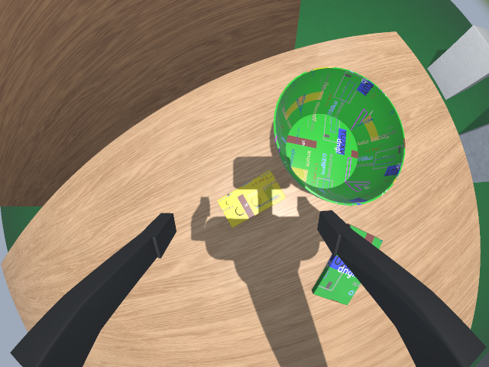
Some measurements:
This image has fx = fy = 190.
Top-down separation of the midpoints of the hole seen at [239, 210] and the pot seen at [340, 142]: 0.120 m
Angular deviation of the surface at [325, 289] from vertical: 90 deg
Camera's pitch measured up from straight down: 8 deg
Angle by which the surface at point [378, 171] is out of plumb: 11 deg
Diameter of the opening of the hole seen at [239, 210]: 0.010 m
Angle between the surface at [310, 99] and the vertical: 13 deg
